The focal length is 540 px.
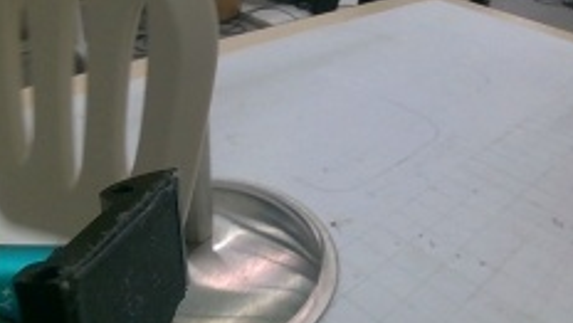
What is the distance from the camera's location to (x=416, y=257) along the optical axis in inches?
11.73

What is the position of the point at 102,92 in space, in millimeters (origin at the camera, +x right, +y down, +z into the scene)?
(-59, -22, 181)

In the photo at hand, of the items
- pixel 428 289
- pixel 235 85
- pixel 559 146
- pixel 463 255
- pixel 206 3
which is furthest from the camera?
pixel 235 85

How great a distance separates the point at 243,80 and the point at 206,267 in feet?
0.801

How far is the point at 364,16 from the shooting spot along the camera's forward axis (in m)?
0.691

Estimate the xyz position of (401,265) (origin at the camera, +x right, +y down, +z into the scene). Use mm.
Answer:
(64, 58, 292)

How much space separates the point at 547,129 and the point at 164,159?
365 mm

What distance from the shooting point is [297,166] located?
371mm

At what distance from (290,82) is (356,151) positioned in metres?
0.124

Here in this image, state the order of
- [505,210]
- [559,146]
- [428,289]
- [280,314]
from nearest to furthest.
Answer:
[280,314] → [428,289] → [505,210] → [559,146]

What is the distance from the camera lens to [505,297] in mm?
273

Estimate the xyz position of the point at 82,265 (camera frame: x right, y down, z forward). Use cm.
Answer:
(-2.5, 1.3, 6.7)

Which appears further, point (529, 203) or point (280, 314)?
point (529, 203)

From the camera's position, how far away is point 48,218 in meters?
0.204

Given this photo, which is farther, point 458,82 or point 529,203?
point 458,82

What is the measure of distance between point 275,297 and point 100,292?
201 mm

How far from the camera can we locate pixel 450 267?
0.291m

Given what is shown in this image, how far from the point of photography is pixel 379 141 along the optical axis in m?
0.404

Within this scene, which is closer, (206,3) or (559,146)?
(206,3)

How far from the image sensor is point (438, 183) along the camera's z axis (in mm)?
361

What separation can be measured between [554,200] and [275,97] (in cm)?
23.5

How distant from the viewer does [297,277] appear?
0.275 m

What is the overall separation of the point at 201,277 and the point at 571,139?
329 millimetres
